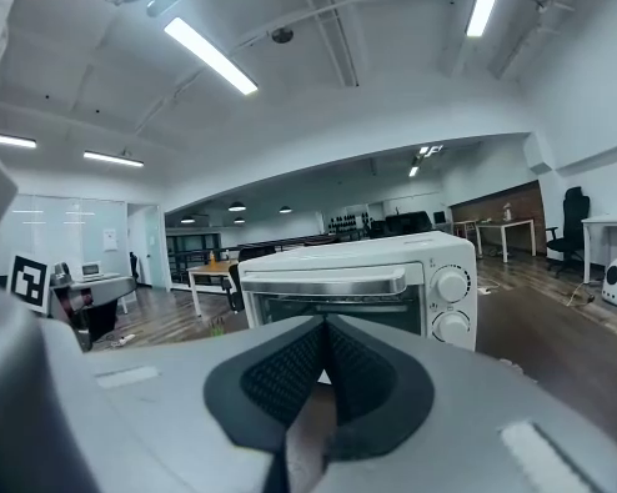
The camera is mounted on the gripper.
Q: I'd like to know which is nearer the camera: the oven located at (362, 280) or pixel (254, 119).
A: the oven located at (362, 280)
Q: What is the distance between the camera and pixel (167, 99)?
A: ~2.05m
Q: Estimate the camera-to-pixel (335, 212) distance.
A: ~4.49m
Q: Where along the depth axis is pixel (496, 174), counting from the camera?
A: ~2.52m
